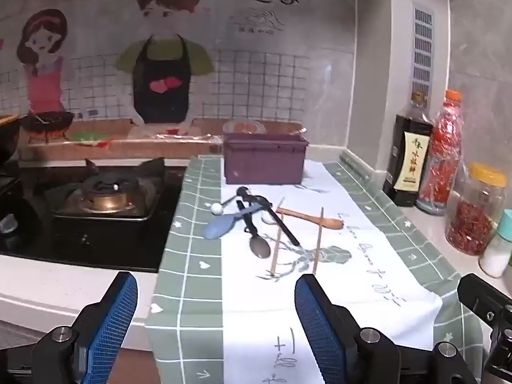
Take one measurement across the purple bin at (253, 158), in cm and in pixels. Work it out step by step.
Real size ≈ 18.6 cm
Opposite edges: (224, 158), (304, 158)
Size in pixels = 304 - 224 = 80 px
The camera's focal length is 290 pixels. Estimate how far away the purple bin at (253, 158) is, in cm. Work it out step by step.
Depth = focal length × real size / size in pixels = 290 × 18.6 / 80 = 67.4 cm
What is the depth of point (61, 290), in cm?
33.5
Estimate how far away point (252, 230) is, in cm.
47.9
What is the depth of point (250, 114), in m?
0.78
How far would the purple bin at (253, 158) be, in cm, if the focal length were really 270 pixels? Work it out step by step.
Depth = focal length × real size / size in pixels = 270 × 18.6 / 80 = 62.8 cm
